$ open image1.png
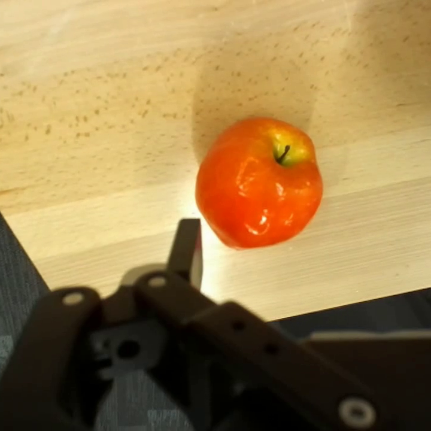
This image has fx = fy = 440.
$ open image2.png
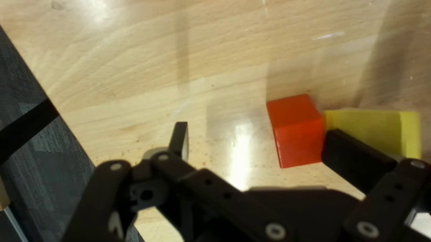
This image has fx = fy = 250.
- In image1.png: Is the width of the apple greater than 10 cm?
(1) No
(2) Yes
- 1
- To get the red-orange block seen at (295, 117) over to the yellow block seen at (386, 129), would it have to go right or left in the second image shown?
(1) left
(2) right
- 2
